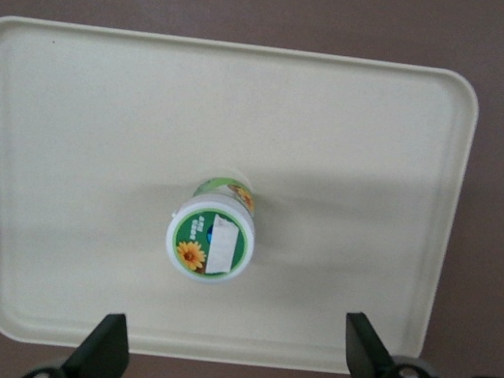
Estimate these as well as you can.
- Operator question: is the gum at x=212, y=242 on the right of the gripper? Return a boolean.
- False
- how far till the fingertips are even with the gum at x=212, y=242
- I'd say 72 mm.
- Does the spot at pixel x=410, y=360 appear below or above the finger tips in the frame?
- In the frame, the spot at pixel x=410, y=360 is below the finger tips.
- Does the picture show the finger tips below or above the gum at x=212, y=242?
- The finger tips appear below the gum at x=212, y=242 in the picture.
